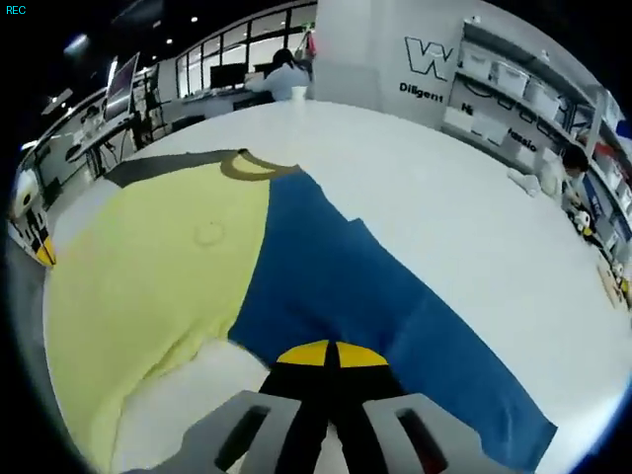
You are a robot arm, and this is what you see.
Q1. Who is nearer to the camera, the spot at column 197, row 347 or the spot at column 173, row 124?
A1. the spot at column 197, row 347

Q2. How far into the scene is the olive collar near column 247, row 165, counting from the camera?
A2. about 10.7 inches

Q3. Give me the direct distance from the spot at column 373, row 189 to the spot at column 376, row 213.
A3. about 2.1 inches

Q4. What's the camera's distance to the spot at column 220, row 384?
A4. about 3.6 inches

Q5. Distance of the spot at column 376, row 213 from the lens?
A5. about 8.5 inches

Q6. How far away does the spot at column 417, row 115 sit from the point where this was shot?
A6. about 73.8 inches

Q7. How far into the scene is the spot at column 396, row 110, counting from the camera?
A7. about 77.1 inches

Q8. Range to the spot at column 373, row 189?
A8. about 9.9 inches

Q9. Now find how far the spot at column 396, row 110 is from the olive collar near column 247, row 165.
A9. about 95.4 inches

